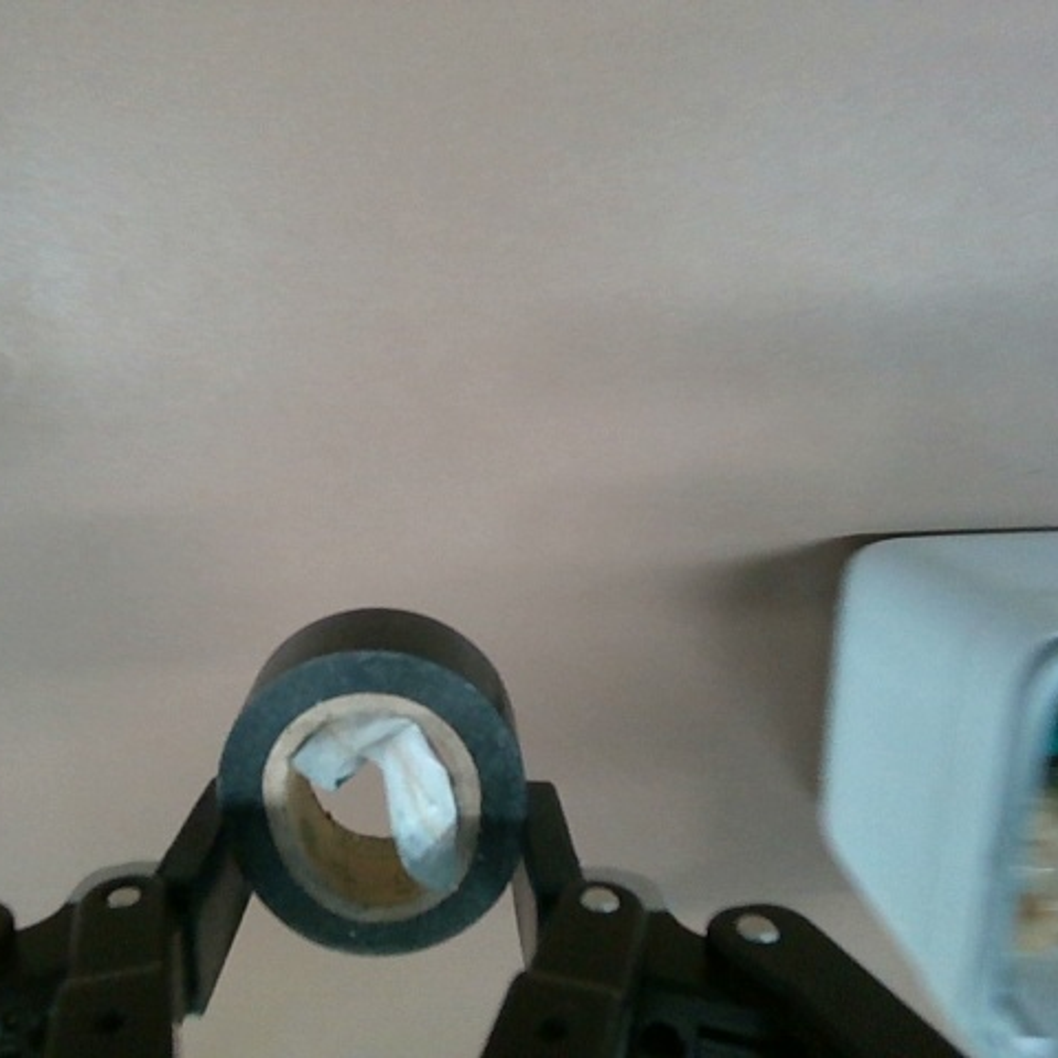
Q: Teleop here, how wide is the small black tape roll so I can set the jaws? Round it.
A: Edge to edge, the small black tape roll spans 0.05 m.
